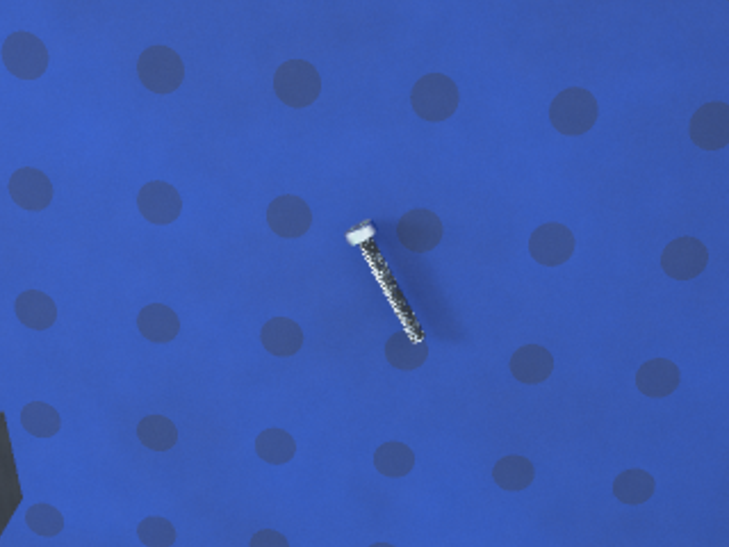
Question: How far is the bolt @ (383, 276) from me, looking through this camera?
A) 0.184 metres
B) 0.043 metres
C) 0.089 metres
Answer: A) 0.184 metres

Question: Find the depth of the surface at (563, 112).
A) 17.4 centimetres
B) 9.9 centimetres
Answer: A) 17.4 centimetres

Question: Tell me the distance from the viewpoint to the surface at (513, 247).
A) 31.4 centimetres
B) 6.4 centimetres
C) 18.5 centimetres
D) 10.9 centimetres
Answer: C) 18.5 centimetres

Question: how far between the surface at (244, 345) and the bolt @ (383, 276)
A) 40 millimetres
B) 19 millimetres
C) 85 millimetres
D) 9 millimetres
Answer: A) 40 millimetres

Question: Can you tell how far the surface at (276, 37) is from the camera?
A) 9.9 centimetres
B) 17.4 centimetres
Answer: B) 17.4 centimetres

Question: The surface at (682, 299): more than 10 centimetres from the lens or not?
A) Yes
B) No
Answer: A) Yes

